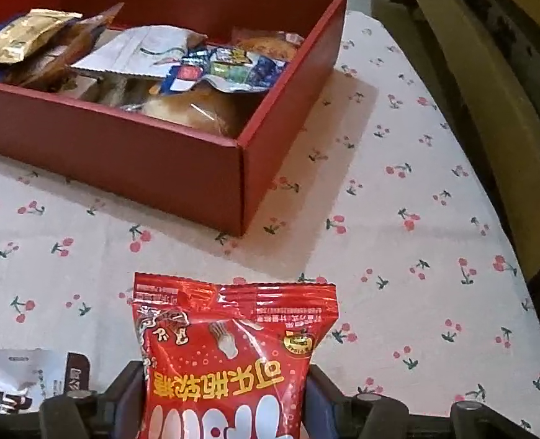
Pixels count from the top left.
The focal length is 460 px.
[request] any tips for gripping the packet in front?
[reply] squeeze gently, don't crush the contents
[request] What is the true 3D distance from the red box @ 118,146 to the red snack bag @ 226,394?
[reply] It's about 5.9 in.
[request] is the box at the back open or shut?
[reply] It's open at the top, with packets showing inside.
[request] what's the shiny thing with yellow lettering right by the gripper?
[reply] a red snack packet
[request] How far away does the red box @ 118,146 sit from the point where this was shot?
[reply] Somewhere near 9.0 in.
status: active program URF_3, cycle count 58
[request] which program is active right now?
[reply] The active program is URF_3.
